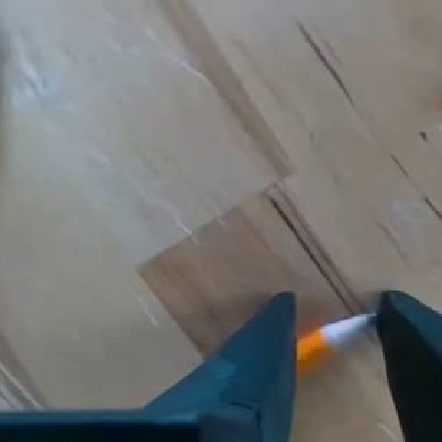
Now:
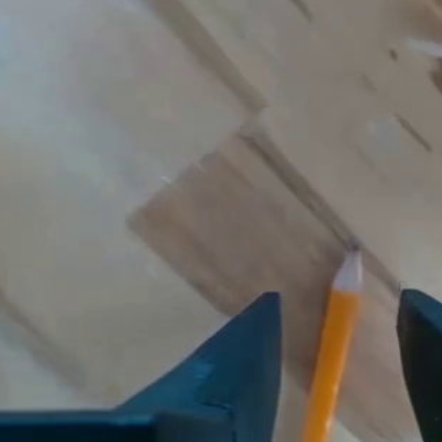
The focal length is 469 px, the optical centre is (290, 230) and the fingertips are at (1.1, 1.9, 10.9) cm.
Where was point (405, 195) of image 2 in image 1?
[420, 279]
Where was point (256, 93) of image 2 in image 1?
[287, 159]
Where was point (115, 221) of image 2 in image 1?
[123, 269]
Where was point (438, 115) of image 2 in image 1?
out of view
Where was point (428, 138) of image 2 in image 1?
out of view
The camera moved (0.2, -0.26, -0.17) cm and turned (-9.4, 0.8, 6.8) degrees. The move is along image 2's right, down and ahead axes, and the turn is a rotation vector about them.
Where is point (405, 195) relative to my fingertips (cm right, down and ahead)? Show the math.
Same point in image 1: (420, 279)
Lens distortion: small
Corrected for the turn = (420, 279) rotated by (9.4, -0.8, -6.8) degrees = (413, 187)
Parallax in x = 413 - 405 = 8 px, too small to triangulate
Depth by eye ≈ 10.9 cm
Right of the camera = (x - centre x) · depth / focal length = (405 - 290) · 10.9 / 469 = 2.7 cm
Down from the camera = (y - centre y) · depth / focal length = (195 - 230) · 10.9 / 469 = -0.8 cm
Offset = (right, down, depth) - fingertips = (2.7, -0.8, 10.9) - (1.1, 1.9, 10.9) = (1.6, -2.7, 0.0) cm
Is that point where the fingertips would close? no
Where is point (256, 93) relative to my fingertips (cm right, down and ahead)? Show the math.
Same point in image 1: (287, 159)
Lens distortion: small
Corrected for the turn = (287, 159) rotated by (9.4, -0.8, -6.8) degrees = (267, 79)
Parallax in y = 79 - 93 = -14 px
Pixels from centre = 79 - 230 = -151 px
Depth = (focal length · move down - pixels from centre · move ahead) / parallax = (469 · (-0.26) - (-151) · (-0.17)) / (-14) = (-121.94 - 25.67) / (-14) = -147.61 / (-14) = 10.5 cm
Right of the camera = (x - centre x) · depth / focal length = (256 - 290) · 10.5 / 469 = -0.8 cm
Down from the camera = (y - centre y) · depth / focal length = (93 - 230) · 10.5 / 469 = -3.1 cm
Offset = (right, down, depth) - fingertips = (-0.8, -3.1, 10.5) - (1.1, 1.9, 10.9) = (-1.9, -5.0, -0.4) cm
Is that point where the fingertips would close? no
